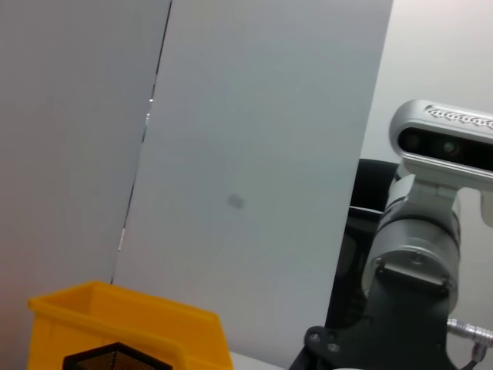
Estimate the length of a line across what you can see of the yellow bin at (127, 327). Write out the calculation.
Actual span ≈ 21.9 cm
Edges: (33, 326), (221, 326)
Span in pixels = 221 − 33 = 188 px
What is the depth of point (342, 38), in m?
0.840
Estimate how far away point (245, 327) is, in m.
0.851
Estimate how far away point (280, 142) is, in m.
0.848
